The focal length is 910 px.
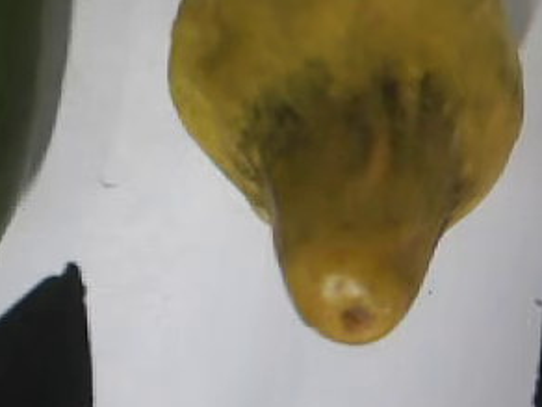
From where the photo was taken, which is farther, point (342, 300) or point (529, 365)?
point (529, 365)

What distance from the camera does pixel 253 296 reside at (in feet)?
0.807

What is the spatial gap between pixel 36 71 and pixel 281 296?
8.6 centimetres

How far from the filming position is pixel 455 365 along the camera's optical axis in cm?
24.9

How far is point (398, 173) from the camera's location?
0.149 metres

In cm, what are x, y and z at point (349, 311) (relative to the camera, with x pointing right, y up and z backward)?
(1.3, -1.7, -14.6)

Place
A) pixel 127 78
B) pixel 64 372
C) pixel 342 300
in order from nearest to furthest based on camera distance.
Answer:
pixel 64 372 → pixel 342 300 → pixel 127 78

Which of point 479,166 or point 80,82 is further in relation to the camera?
point 80,82

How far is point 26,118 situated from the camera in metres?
0.211

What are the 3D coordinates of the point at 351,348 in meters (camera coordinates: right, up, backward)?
(0.022, -0.039, -0.250)

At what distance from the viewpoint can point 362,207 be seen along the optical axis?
0.144 metres

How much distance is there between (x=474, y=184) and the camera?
0.565 feet

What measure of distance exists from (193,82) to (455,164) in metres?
0.052

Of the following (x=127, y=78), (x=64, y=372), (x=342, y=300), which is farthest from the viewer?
(x=127, y=78)

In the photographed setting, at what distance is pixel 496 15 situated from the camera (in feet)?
0.570

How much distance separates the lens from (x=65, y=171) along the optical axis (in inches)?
9.26

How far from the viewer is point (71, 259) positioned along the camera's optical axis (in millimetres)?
246

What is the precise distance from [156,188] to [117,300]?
36 mm

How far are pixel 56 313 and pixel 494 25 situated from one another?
0.104 meters

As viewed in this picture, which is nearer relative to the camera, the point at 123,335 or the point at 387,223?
the point at 387,223

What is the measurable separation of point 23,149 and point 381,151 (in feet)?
0.329

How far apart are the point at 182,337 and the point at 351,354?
46mm

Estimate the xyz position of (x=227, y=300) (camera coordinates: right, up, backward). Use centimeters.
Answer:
(-1.2, -2.6, -24.7)
